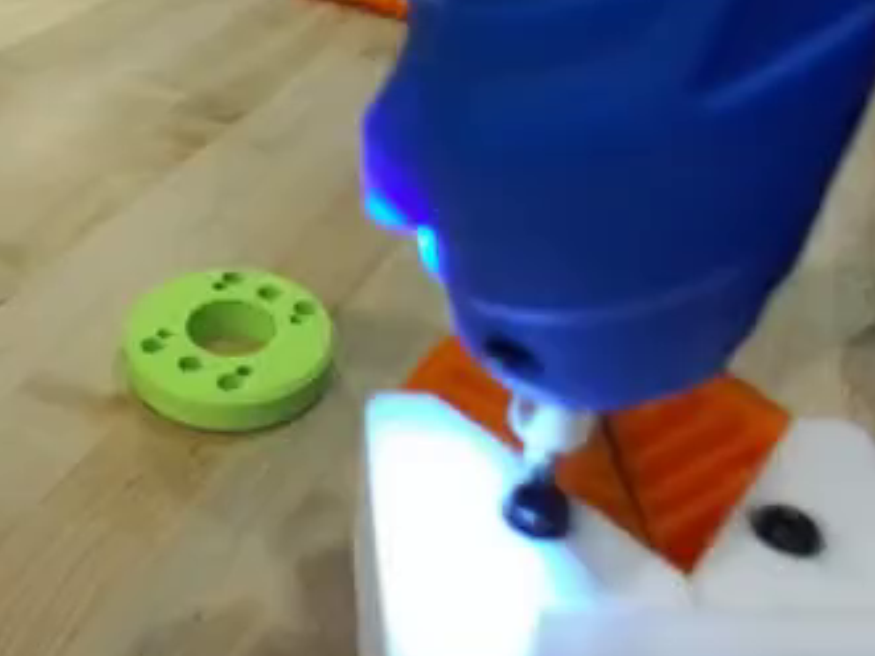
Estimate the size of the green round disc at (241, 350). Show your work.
True size ≈ 8.6 cm
Endpoints: (122, 350), (331, 350)
Apparent size = 331 − 122 = 209 px
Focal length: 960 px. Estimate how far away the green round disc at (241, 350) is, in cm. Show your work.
Distance from the camera = focal length × true size / apparent size = 960 × 8.6 / 209 = 39.5 cm
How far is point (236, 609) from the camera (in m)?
0.323
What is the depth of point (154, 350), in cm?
40.2
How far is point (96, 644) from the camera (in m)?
0.309
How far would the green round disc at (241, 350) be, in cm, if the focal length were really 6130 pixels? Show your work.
Distance from the camera = focal length × true size / apparent size = 6130 × 8.6 / 209 = 252.2 cm
